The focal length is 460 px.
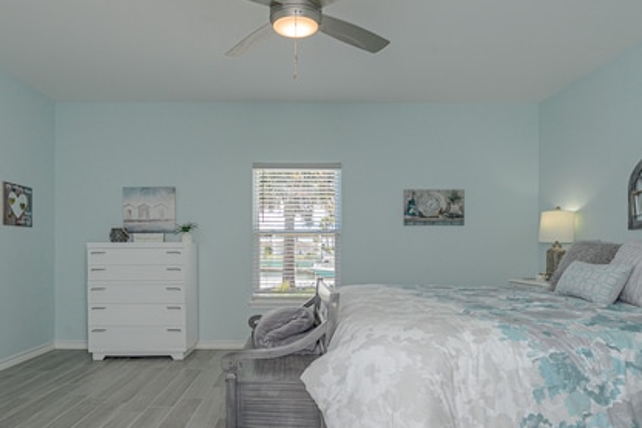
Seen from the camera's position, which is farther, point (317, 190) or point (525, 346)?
point (317, 190)

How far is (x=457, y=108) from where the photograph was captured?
16.6 feet

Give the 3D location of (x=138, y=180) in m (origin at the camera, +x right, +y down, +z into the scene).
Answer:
(-1.95, -0.35, 4.94)

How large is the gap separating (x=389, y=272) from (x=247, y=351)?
118 inches

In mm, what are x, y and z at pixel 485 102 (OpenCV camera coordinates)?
(1746, -1163, 5050)

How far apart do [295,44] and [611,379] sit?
2958 mm

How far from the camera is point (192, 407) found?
301cm

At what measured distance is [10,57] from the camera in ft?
12.7

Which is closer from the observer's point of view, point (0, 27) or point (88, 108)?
point (0, 27)

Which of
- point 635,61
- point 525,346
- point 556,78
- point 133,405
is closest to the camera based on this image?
point 525,346

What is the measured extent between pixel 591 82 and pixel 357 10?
2.41 meters

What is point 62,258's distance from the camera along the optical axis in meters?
4.85

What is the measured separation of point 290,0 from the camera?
2362mm

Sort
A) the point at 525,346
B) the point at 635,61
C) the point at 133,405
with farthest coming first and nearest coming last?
the point at 635,61
the point at 133,405
the point at 525,346

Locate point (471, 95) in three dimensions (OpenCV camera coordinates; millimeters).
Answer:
(1519, -1183, 4806)

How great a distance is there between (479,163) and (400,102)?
1.06m

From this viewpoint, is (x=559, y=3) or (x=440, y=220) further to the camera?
(x=440, y=220)

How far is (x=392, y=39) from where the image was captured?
11.7 feet

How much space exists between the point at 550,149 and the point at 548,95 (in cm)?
54

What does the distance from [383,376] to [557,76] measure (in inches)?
149

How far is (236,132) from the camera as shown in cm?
499

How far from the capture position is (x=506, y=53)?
380 cm

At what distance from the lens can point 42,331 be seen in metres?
4.55
